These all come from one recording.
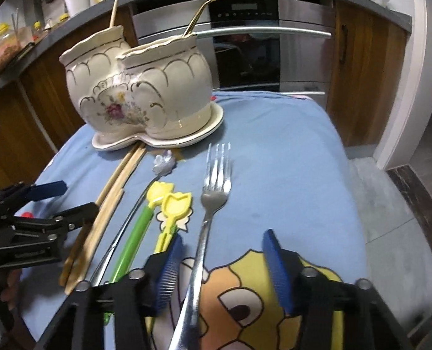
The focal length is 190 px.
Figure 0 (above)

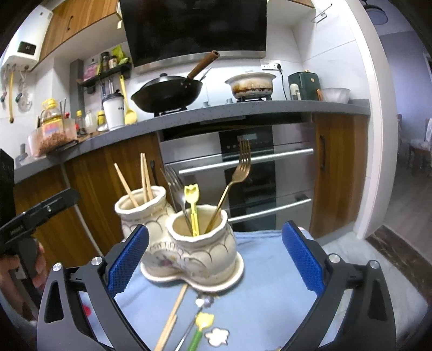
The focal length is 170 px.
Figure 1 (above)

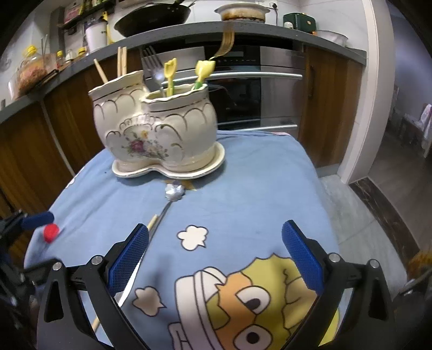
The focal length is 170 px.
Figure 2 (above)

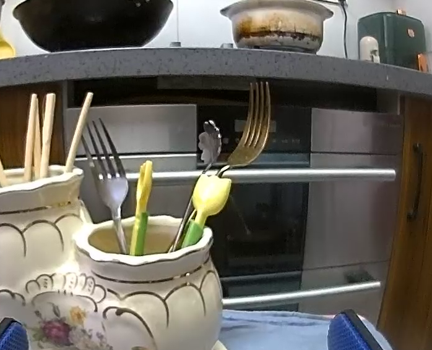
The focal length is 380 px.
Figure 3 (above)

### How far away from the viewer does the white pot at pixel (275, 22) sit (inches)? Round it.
32 inches

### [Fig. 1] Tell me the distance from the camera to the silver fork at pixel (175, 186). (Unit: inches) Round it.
10 inches

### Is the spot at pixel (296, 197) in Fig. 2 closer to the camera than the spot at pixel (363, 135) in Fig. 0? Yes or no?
yes

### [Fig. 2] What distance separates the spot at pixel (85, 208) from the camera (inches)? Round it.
8 inches

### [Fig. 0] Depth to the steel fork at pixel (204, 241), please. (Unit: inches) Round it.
5 inches

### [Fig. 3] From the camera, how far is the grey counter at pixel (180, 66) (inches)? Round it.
21 inches

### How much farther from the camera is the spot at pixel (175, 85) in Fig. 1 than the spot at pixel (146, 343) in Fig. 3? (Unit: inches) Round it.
16 inches

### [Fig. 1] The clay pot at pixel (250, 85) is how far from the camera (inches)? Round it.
27 inches

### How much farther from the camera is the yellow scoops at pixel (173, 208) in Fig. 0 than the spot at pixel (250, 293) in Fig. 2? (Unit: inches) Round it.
2 inches

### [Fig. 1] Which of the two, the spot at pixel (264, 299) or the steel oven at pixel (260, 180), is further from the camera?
the steel oven at pixel (260, 180)

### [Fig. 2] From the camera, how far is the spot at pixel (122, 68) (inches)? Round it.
7 inches

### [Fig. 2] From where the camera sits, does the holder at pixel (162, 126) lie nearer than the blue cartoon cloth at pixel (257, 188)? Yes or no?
yes

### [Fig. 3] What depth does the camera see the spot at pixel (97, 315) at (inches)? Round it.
7 inches

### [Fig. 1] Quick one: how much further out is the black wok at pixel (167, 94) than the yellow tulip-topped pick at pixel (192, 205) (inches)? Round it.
16 inches

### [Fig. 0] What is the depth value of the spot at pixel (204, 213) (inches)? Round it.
6 inches

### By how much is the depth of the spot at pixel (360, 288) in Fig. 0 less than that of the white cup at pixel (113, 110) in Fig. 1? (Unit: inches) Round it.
16 inches

